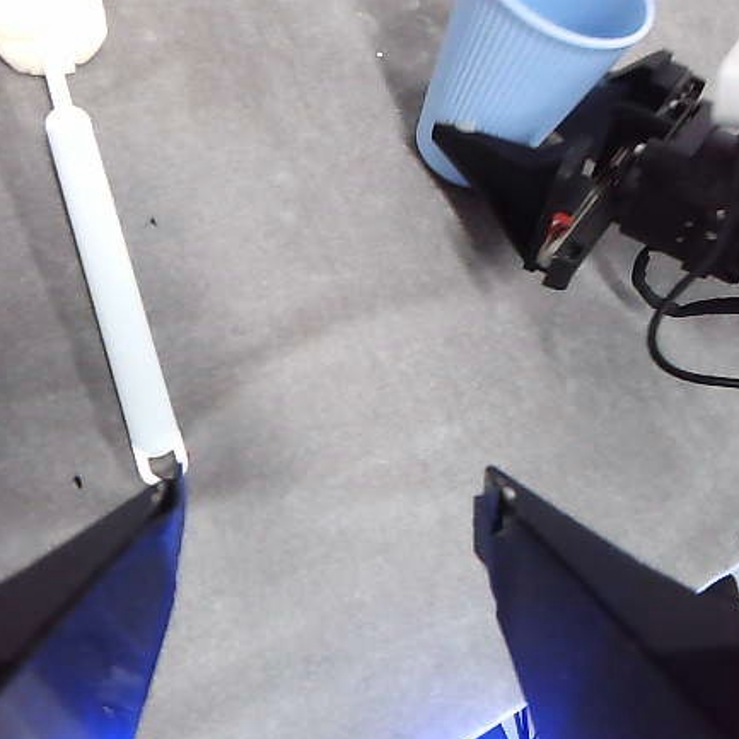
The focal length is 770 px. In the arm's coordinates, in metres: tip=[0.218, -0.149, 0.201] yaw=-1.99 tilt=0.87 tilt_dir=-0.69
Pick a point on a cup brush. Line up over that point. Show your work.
Cup brush: at (101, 255)
Where the gripper would land: (178, 647)
Offset right in the image: about -0.047 m
Offset up in the image: about 0.145 m
Image right, in the arm's axes = (cos(yaw), sin(yaw)) = (cos(-1.99), sin(-1.99)) = (-0.407, -0.913)
Image up, in the arm's axes = (-sin(yaw), cos(yaw)) = (0.913, -0.407)
Move = offset right * image right + offset up * image up = -0.047 * (-0.407, -0.913) + 0.145 * (0.913, -0.407) = (0.152, -0.016) m
Goal = tip + move = (0.218, -0.149) + (0.152, -0.016) = (0.370, -0.165) m
Distance to move = sqrt(0.152^2 + (-0.016)^2) = 0.153 m
Already lined up (within 0.02 m)? 0.153 >= 0.02, so no
